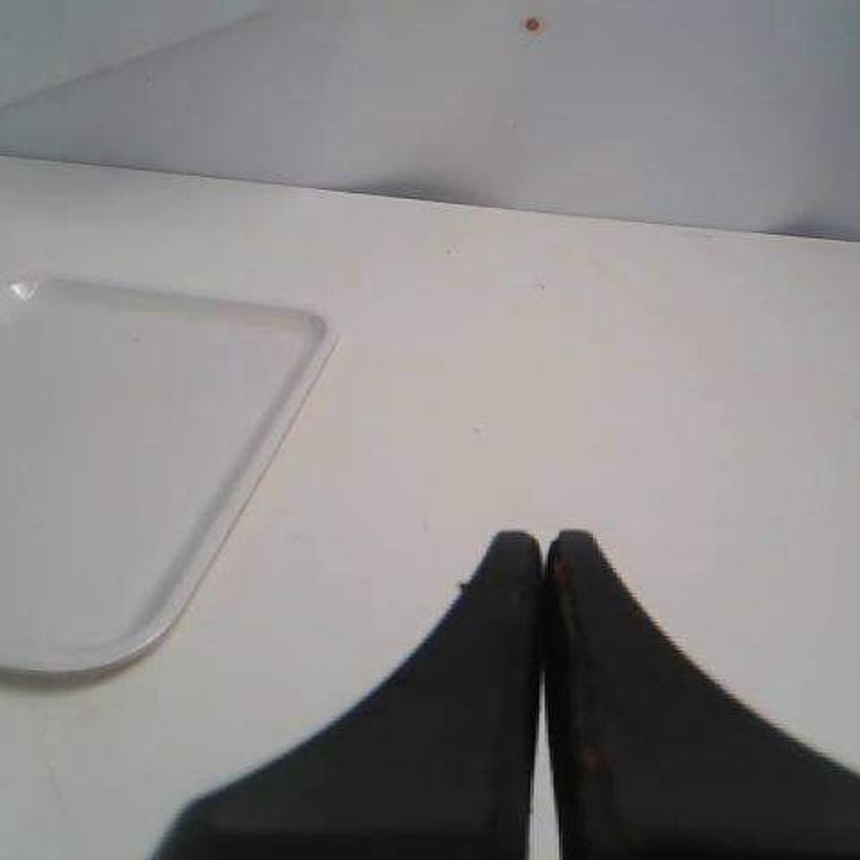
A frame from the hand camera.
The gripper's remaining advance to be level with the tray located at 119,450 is 0.277 meters.
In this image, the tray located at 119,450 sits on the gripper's left.
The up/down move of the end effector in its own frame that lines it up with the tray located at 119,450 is 0.094 meters down.
